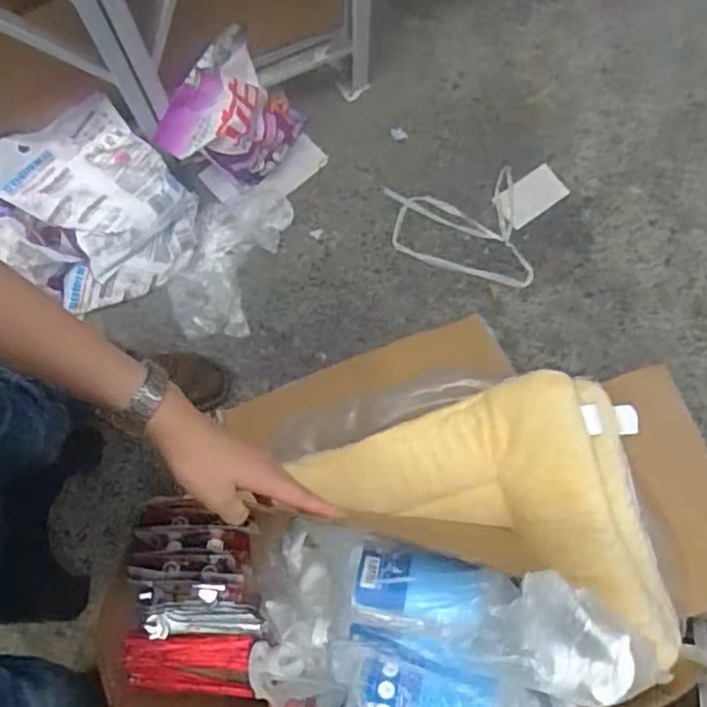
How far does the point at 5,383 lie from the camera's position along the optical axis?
727 mm

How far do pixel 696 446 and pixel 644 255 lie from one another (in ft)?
1.608

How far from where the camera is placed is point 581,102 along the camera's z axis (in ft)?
4.336

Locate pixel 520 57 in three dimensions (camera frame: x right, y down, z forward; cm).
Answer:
(33.1, -58.9, 134.1)

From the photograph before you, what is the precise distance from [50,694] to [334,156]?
3.321 feet

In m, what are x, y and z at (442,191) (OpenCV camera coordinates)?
(0.168, -0.308, 1.276)

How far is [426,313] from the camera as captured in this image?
1.213 metres

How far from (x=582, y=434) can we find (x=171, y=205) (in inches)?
33.05

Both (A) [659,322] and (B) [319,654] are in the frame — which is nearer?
(B) [319,654]

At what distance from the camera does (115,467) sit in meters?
1.155

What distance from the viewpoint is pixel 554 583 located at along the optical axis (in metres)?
0.470

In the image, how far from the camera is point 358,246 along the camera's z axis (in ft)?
4.107

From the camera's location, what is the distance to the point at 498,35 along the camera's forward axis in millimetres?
1331

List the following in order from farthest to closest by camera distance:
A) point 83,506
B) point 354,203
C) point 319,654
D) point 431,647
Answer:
point 354,203, point 83,506, point 319,654, point 431,647

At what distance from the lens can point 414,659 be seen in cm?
50.9

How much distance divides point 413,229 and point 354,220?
0.112 metres

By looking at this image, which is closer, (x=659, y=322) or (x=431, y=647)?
(x=431, y=647)

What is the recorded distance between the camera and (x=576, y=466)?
67.6cm

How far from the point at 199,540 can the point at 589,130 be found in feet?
3.551

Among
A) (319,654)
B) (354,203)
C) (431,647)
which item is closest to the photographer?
(431,647)

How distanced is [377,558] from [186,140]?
0.855 metres

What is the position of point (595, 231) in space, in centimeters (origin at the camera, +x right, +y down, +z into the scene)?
(45.0, -22.8, 126.8)
